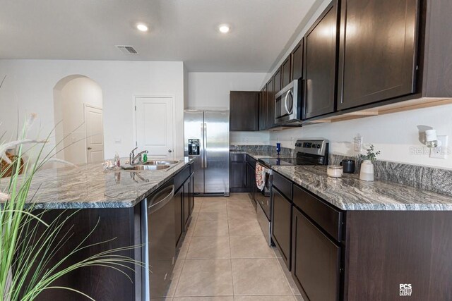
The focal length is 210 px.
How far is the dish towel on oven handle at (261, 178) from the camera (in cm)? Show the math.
Edges: (261, 164), (259, 189)
True size ≈ 31.7 cm
Size in pixels = √((261 - 259)² + (189 - 164)²) = 25 px
Distance from the camera = focal length × true size / size in pixels = 210 × 31.7 / 25 = 266.3 cm
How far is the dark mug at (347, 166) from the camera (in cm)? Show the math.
Edges: (339, 164), (355, 164)
True size ≈ 12.6 cm
Size in pixels = 355 - 339 = 16 px
Distance from the camera = focal length × true size / size in pixels = 210 × 12.6 / 16 = 165.4 cm
